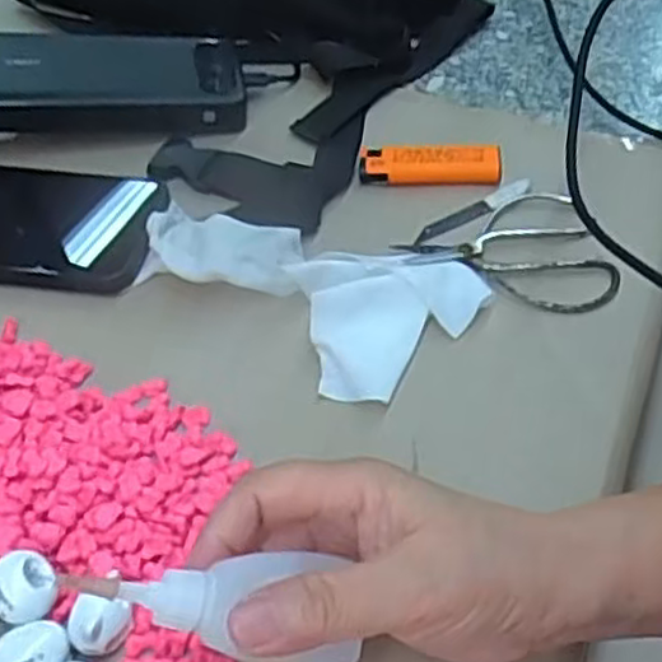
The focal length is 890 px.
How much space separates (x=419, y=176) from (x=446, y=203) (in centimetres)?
2.2

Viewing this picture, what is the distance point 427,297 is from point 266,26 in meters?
0.264

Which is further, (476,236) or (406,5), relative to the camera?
(406,5)

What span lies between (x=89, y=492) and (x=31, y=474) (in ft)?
0.079

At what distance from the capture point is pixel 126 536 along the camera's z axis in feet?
1.183

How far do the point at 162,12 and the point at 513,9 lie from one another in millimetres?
252

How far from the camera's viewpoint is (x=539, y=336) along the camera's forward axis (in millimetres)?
429

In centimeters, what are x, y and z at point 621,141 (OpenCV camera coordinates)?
(17.5, -11.4, 51.3)

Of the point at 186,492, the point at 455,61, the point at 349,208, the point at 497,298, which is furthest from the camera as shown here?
the point at 455,61

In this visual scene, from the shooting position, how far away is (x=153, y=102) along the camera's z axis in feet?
1.707

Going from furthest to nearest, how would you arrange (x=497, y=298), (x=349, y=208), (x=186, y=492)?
(x=349, y=208) > (x=497, y=298) > (x=186, y=492)

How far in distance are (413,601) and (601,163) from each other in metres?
0.331

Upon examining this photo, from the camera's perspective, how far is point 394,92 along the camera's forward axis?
1.827 ft

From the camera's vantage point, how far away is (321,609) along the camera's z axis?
0.869 feet

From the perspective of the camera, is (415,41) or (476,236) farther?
(415,41)

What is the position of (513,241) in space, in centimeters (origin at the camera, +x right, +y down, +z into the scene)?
(9.7, -4.8, 46.2)

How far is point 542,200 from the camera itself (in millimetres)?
484

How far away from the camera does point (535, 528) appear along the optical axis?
0.975 feet

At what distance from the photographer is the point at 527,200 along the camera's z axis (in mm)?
483

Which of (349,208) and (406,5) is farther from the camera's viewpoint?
(406,5)

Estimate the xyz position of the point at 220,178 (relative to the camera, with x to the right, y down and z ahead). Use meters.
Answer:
(-0.062, -0.087, 0.507)

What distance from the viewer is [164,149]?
526 mm

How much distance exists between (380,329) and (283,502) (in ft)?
0.473
